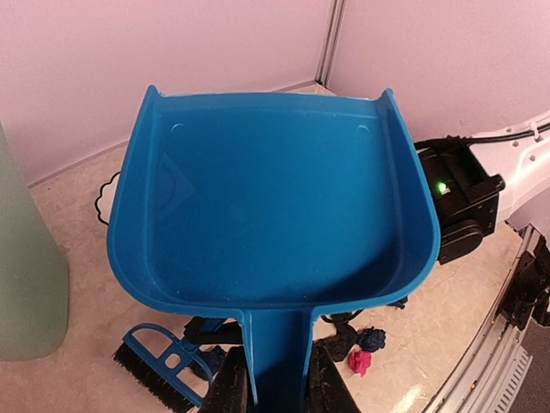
Give me the depth of the surface at [72, 299].
A. 37.3 cm
B. 22.4 cm
Answer: A
What distance is the surface at [435, 256] from the camera at?
A. 4.5 cm
B. 21.2 cm
C. 46.0 cm
D. 9.8 cm
Answer: D
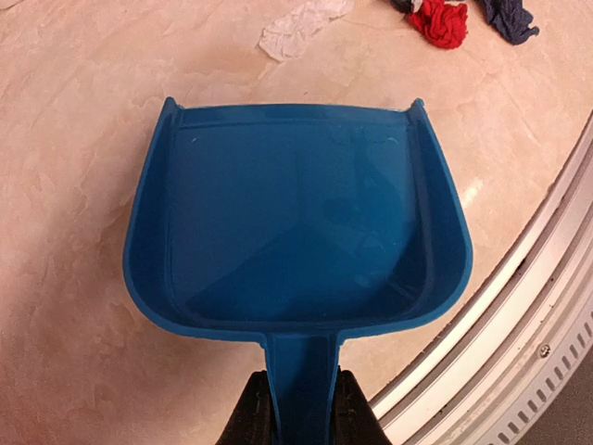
Give me the depth of the surface at [107, 95].
A. 18.3 cm
B. 13.0 cm
Answer: A
What distance is the surface at [302, 252] from the camera at?
A. 11.9 cm
B. 7.8 cm
C. 27.4 cm
D. 18.0 cm
Answer: A
